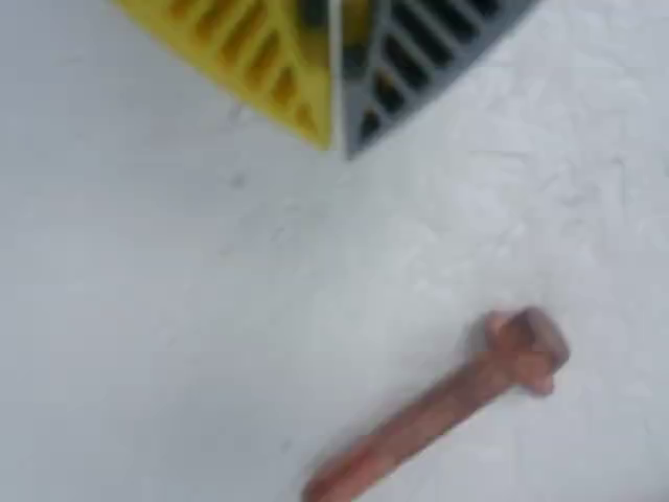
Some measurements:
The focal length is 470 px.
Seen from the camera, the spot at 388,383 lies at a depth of 0.189 meters.
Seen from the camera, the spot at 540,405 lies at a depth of 0.188 meters.
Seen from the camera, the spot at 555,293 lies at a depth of 0.188 meters.
